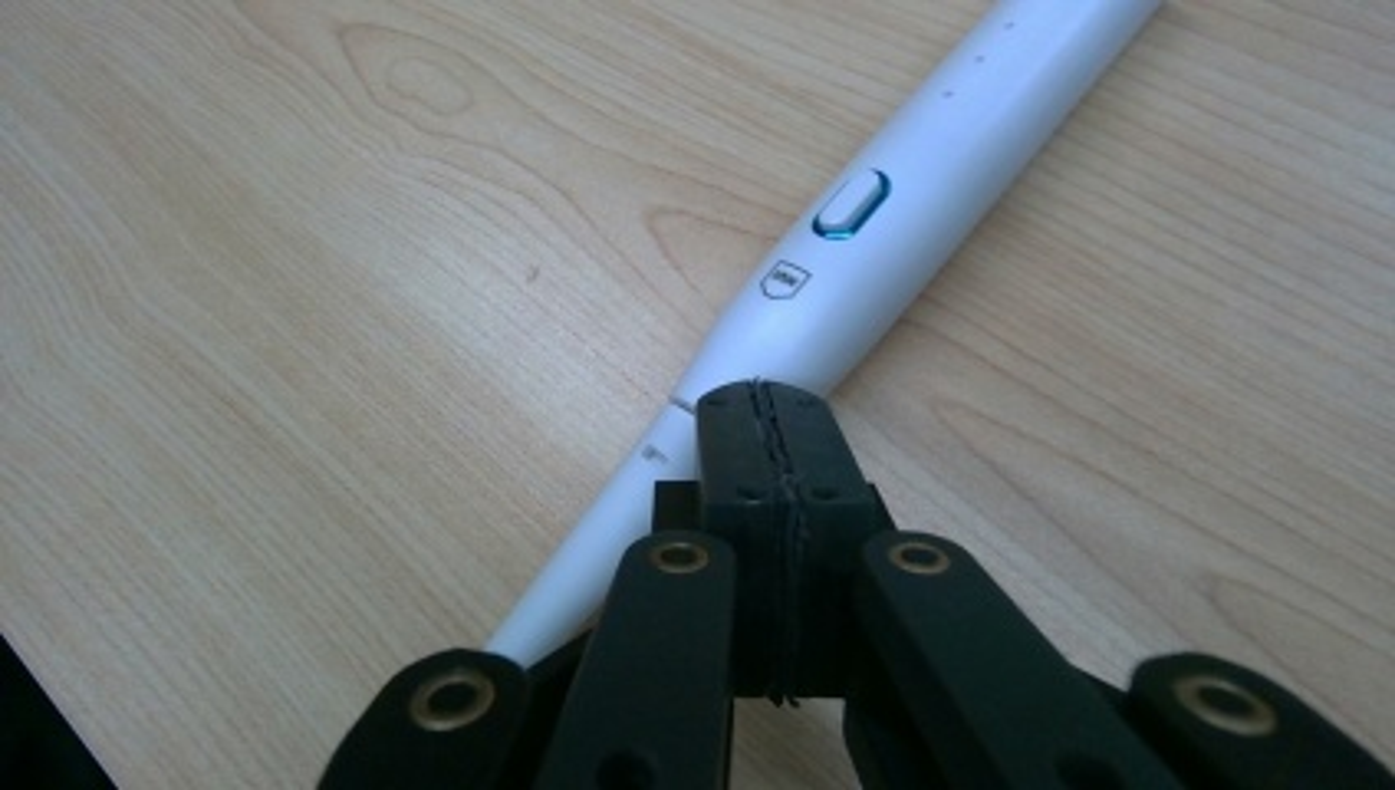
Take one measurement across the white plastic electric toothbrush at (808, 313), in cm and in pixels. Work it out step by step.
True size ≈ 2.4 cm
Edges: (758, 270), (860, 358)
Apparent size = √((860 - 758)² + (358 - 270)²) = 135 px
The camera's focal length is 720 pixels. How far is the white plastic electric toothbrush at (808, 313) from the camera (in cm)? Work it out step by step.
Depth = focal length · true size / apparent size = 720 · 2.4 / 135 = 12.8 cm
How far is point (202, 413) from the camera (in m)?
0.14
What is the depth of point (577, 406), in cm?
13.3
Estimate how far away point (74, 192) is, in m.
0.16
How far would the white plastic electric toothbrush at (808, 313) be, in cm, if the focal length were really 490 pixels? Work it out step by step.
Depth = focal length · true size / apparent size = 490 · 2.4 / 135 = 8.7 cm
